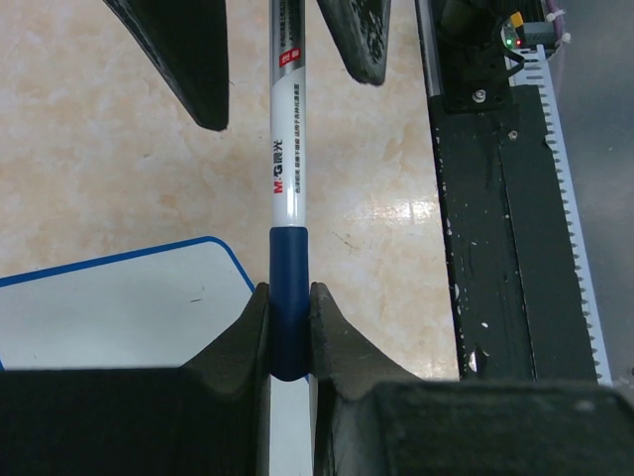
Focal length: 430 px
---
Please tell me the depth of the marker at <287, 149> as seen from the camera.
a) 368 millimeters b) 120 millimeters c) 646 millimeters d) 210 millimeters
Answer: b)
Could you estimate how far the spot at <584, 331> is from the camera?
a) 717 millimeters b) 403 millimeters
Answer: b)
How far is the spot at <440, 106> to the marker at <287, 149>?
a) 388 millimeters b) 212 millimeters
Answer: a)
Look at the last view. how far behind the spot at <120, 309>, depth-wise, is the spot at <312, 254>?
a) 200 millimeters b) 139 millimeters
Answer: b)
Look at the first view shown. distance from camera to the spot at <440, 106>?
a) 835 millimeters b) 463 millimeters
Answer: b)
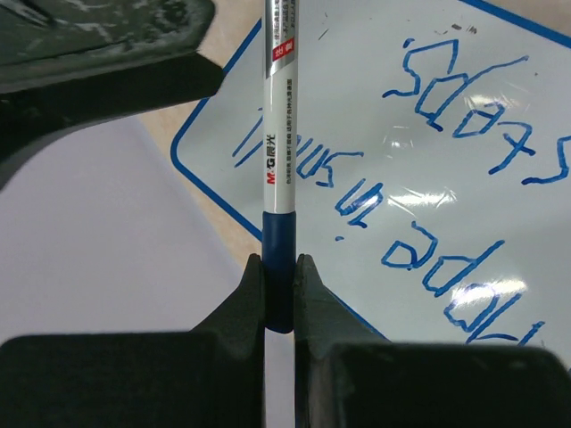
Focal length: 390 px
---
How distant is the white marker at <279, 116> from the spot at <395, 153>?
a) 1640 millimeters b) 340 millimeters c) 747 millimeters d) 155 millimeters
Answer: d)
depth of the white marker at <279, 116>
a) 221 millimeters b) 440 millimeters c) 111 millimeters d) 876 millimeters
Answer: c)
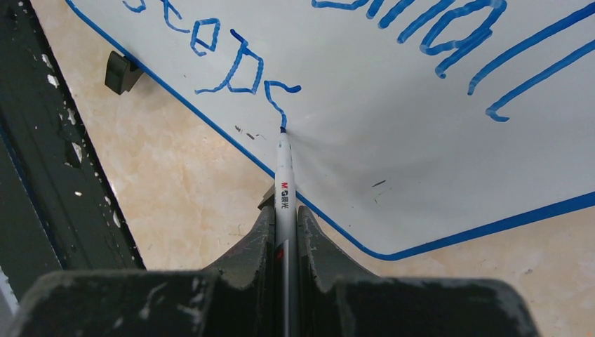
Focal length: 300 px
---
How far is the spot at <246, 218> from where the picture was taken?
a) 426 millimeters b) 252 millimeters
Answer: b)
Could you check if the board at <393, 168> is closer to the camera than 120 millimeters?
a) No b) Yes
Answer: a)
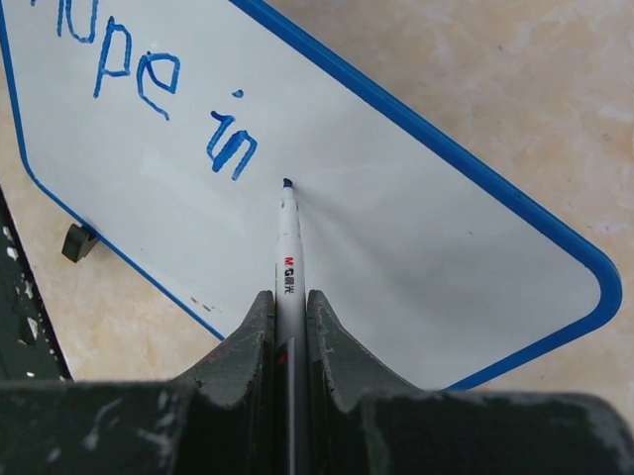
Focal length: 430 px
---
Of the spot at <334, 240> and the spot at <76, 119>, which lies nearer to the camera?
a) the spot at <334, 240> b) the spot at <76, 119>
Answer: a)
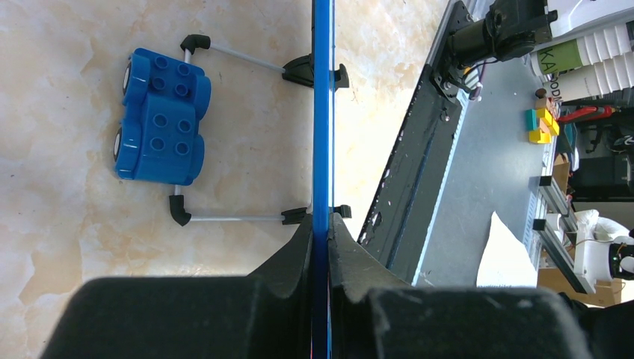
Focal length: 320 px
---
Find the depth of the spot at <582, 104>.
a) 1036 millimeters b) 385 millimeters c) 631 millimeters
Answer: a)
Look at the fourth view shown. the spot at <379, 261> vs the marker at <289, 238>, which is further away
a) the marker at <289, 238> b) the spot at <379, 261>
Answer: b)
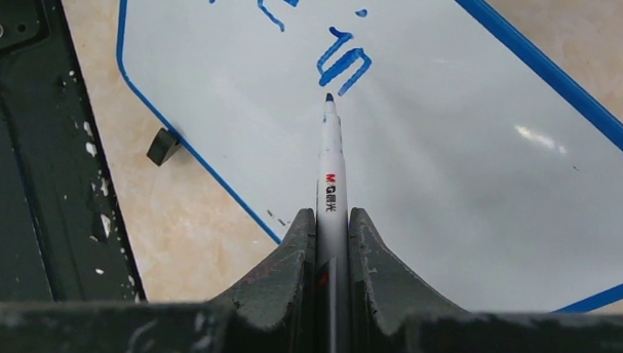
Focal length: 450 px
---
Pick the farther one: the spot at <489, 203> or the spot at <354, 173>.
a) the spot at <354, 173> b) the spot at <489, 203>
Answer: a)
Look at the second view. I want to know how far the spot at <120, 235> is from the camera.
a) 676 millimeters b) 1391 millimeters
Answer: a)
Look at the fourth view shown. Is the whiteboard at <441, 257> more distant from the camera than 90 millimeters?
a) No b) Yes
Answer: b)
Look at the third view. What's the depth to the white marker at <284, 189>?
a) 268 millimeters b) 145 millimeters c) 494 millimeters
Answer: b)
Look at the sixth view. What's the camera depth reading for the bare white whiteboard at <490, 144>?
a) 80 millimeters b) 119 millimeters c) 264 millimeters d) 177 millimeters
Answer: d)
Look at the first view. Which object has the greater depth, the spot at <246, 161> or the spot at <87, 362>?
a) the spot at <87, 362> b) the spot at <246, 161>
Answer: b)
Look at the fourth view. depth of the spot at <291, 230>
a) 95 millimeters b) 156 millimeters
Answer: b)
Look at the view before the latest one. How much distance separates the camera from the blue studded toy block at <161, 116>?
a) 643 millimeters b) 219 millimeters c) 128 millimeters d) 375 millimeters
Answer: b)
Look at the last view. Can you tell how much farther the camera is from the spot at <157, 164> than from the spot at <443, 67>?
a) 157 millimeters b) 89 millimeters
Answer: a)
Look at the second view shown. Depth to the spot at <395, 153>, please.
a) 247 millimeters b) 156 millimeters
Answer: a)
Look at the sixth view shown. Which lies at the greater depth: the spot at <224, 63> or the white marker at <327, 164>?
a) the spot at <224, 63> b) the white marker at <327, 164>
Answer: a)
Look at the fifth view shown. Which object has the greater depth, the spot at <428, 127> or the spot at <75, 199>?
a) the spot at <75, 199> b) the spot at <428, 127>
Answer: b)
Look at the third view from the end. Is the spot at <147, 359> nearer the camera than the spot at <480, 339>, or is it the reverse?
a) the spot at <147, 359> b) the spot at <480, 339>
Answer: b)
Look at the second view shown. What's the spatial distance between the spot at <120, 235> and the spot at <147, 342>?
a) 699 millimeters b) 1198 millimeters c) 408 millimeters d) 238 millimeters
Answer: a)
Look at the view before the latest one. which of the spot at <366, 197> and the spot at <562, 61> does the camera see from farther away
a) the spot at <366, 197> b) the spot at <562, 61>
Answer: b)
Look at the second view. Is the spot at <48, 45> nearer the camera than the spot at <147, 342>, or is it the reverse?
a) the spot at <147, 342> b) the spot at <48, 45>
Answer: a)
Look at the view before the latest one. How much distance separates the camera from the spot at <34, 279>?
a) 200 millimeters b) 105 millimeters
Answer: a)
